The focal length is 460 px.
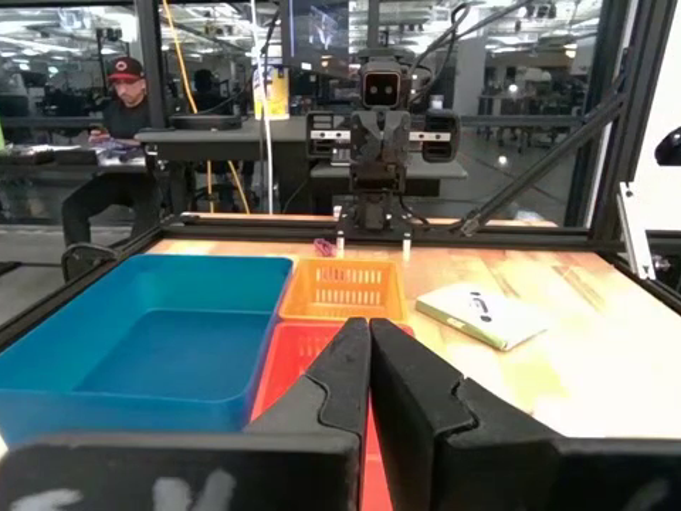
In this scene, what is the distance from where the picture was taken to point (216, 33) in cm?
289.4

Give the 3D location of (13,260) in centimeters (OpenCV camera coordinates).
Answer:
(-211.4, 3.2, 283.0)

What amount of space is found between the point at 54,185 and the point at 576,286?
3709 mm

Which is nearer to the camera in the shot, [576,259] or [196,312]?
[196,312]

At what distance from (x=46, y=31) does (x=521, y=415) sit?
3808mm

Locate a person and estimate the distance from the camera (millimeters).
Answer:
(124, 87), 2090 millimeters

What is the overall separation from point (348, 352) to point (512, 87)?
10.961 feet

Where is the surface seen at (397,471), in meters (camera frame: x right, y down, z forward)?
(0.010, 0.038, 0.080)

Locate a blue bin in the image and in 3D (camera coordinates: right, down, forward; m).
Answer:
(141,354), at (-0.191, 0.095, 0.428)

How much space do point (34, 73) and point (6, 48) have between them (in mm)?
231

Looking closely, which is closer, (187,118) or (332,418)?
(332,418)

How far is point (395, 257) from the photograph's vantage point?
0.702 meters

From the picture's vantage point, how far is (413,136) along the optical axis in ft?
1.919

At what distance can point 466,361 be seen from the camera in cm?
43.5

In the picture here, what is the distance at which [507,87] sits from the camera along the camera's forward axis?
3.037 meters

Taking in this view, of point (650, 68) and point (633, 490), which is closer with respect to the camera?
point (633, 490)

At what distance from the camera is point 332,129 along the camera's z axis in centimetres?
60.2

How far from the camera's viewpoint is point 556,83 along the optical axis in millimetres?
3018

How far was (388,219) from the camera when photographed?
756 millimetres
